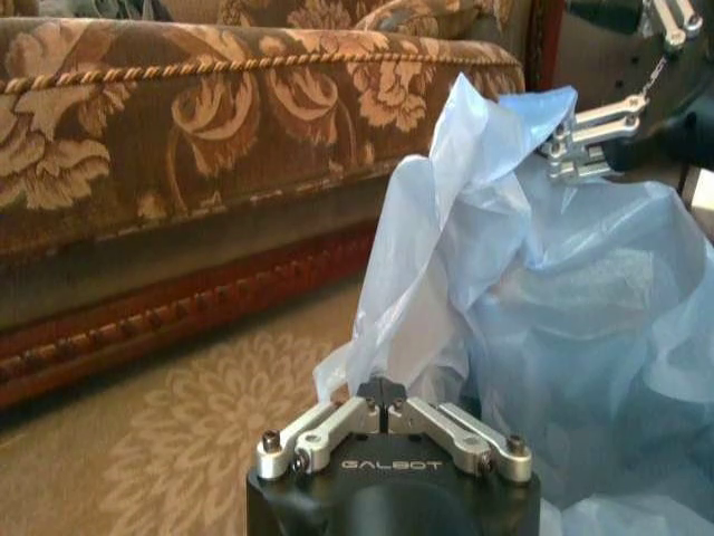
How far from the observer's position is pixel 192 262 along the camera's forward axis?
652 millimetres

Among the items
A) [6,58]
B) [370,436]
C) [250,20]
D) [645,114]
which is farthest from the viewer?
[250,20]

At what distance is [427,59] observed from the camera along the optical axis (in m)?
0.818

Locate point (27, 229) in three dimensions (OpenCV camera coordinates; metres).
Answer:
(-0.415, -0.040, 0.446)

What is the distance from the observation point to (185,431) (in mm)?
594

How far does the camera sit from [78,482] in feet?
1.716

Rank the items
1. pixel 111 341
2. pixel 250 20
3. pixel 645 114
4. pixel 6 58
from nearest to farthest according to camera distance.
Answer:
pixel 645 114
pixel 6 58
pixel 111 341
pixel 250 20

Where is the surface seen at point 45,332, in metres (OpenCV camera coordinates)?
(-0.473, 0.067, 0.536)

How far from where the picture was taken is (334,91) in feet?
2.212

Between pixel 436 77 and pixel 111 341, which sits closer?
pixel 111 341

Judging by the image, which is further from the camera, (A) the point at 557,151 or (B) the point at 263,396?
(B) the point at 263,396

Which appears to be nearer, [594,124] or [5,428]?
[594,124]

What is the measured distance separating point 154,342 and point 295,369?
25.3cm

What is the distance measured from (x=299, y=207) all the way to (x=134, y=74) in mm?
331

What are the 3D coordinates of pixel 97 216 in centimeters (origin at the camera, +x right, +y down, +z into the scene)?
(-35.8, -5.7, 48.7)

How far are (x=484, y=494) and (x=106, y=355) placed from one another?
65.8 centimetres

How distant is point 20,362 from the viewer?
0.523 m

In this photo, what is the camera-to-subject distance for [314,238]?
802 millimetres

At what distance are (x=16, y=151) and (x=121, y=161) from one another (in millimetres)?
104

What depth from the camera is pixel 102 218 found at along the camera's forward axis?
49.0cm

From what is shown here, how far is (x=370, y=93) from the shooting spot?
0.722 m

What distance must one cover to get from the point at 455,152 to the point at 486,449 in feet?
0.458

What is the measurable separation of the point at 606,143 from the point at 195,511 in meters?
0.565
